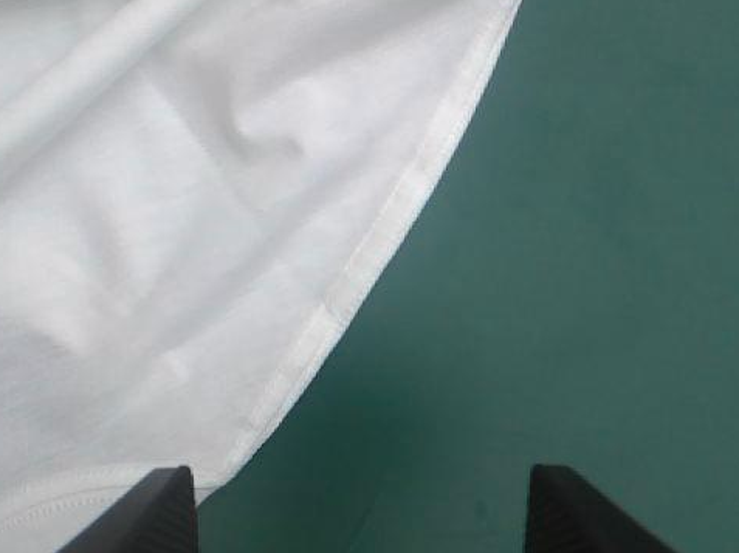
How far above or below the gripper's pointing line is the white cloth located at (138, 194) in the wrist camera image?
Looks like 2.7 cm up.

To center the gripper on the white cloth, go left or right?
Should be left.

camera to the white cloth distance pls
The camera is 22.9 cm from the white cloth.

